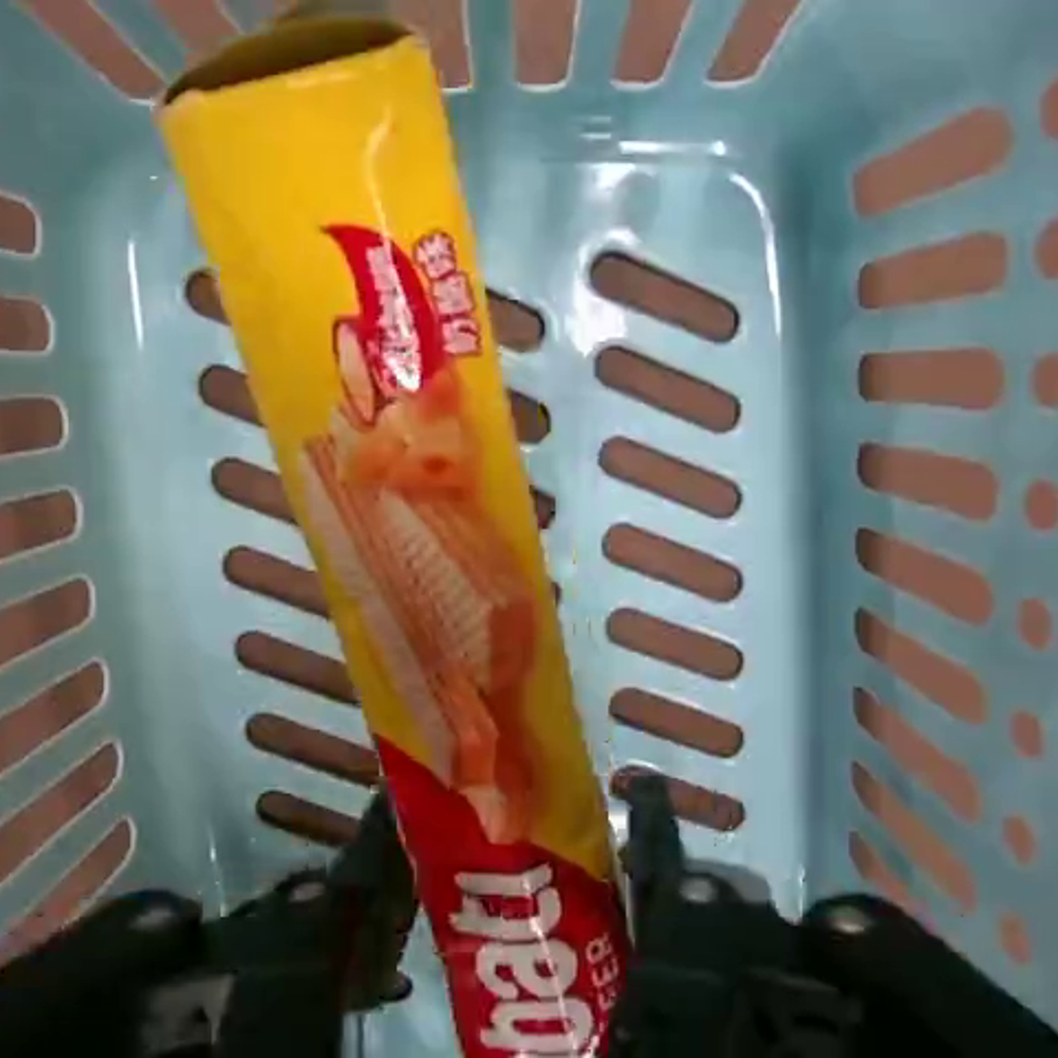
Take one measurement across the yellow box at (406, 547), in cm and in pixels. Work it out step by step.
Physical size ≈ 2.8 cm
Edge pixels: (318, 575), (534, 507)
Size in pixels = √((534 - 318)² + (575 - 507)²) = 226 px
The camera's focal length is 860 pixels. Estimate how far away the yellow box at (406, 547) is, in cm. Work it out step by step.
Depth = focal length × physical size / size in pixels = 860 × 2.8 / 226 = 10.7 cm
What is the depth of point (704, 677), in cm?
22.5
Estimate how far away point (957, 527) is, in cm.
15.6
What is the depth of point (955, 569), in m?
0.16
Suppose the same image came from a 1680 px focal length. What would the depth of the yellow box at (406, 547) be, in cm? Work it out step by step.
Depth = focal length × physical size / size in pixels = 1680 × 2.8 / 226 = 20.8 cm
